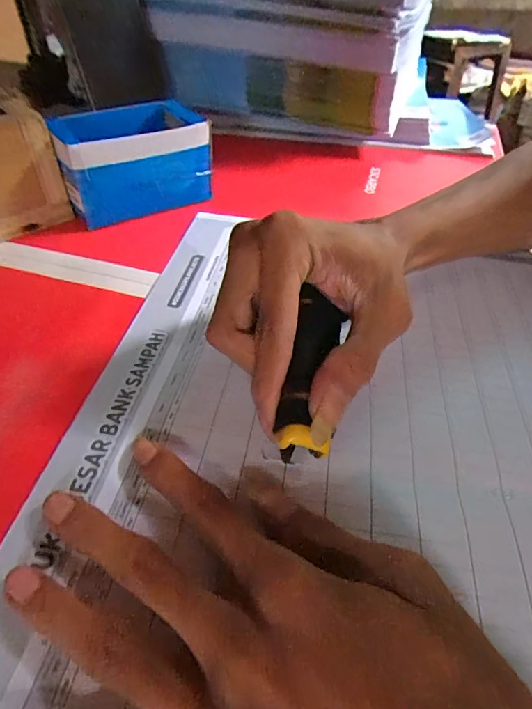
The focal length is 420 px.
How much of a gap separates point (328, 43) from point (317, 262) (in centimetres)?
34.5

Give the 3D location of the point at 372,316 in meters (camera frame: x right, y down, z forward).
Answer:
(0.048, -0.017, 0.191)

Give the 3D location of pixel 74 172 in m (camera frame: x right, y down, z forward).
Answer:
(-0.139, -0.132, 0.307)

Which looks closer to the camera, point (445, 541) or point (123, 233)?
point (445, 541)

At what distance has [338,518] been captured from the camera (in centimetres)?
17.8

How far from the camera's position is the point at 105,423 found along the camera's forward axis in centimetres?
20.7

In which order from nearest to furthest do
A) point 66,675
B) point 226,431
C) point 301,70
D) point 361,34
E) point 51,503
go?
point 66,675 → point 51,503 → point 226,431 → point 361,34 → point 301,70

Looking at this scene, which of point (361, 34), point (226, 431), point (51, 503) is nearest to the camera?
point (51, 503)

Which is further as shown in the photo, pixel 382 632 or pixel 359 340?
pixel 359 340

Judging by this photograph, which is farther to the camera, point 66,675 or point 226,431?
point 226,431

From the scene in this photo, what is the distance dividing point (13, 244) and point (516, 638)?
37.5 cm

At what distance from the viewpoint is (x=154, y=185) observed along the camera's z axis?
344mm

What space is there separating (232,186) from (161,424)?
337 mm

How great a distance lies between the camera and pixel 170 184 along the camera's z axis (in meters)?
0.351

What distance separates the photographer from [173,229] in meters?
0.373

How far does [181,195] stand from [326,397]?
263mm

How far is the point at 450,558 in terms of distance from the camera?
6.63 inches

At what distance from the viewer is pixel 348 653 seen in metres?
0.119

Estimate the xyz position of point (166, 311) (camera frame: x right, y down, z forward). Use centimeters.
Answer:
(-6.3, -2.7, 26.8)

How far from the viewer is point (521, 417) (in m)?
0.217

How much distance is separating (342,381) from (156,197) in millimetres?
255

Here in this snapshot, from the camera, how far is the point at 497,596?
159 millimetres

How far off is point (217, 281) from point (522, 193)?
0.213 m
